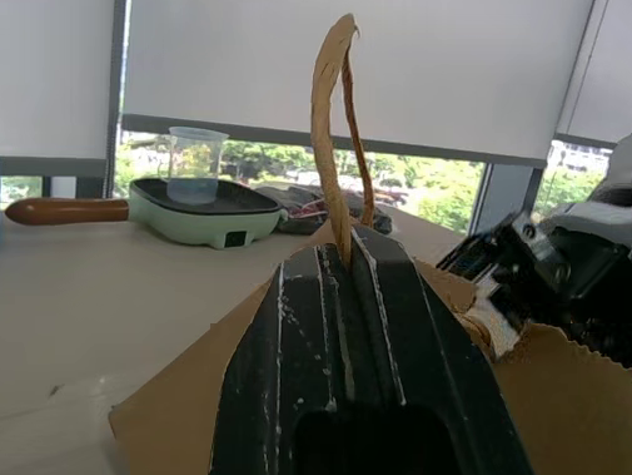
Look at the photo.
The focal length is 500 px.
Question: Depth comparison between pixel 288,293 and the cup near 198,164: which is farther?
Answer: the cup near 198,164

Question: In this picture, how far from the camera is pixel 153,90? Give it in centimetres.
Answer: roughly 77.5cm

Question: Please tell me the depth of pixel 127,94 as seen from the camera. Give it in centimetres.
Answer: roughly 75.6cm

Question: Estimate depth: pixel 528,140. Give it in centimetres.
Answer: roughly 124.3cm

